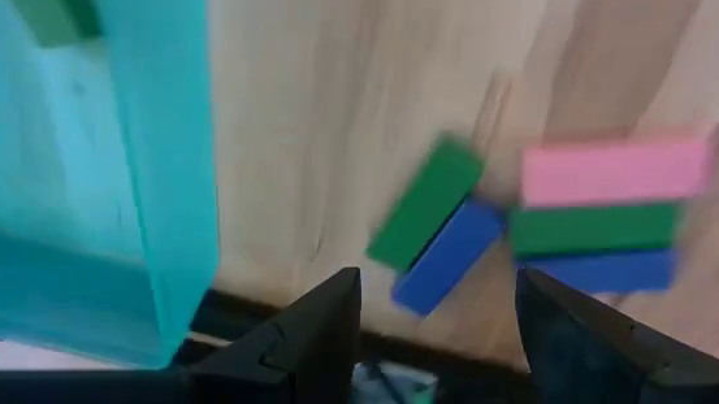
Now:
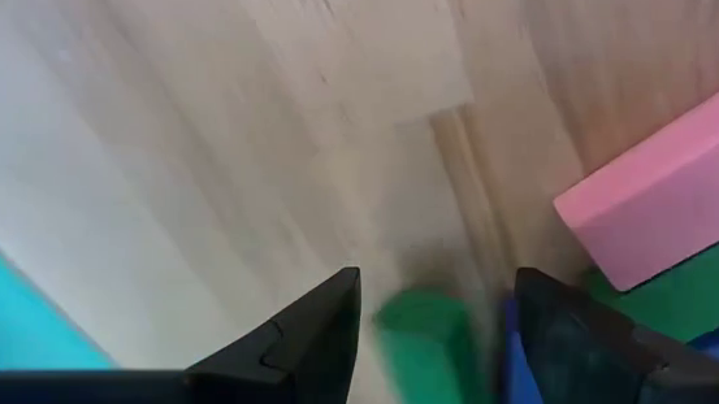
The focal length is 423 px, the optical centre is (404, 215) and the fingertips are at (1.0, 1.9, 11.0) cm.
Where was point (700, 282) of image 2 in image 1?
[577, 221]
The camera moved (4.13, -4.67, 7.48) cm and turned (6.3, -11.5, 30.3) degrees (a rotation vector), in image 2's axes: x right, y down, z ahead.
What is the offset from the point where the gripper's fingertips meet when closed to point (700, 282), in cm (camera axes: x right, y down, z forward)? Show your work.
In image 1: (577, 221)
Lens distortion: small
Corrected for the turn = (577, 221) rotated by (-6.3, 11.5, -30.3) degrees = (670, 148)
Shift in y = 148 - 282 = -134 px
Pixels from centre = 148 - 215 = -67 px
Depth = (focal length · move down - pixels from centre · move ahead) / shift = (423 · (-4.67) - (-67) · 7.48) / (-134) = (-1975.41 - (-501.16)) / (-134) = -1474.25 / (-134) = 11.0 cm
Right of the camera = (x - centre x) · depth / focal length = (700 - 404) · 11.0 / 423 = 7.7 cm
Down from the camera = (y - centre y) · depth / focal length = (282 - 215) · 11.0 / 423 = 1.7 cm
Offset = (right, down, depth) - fingertips = (7.7, 1.7, 11.0) - (1.0, 1.9, 11.0) = (6.7, -0.2, 0.0) cm
Between the fingers? no
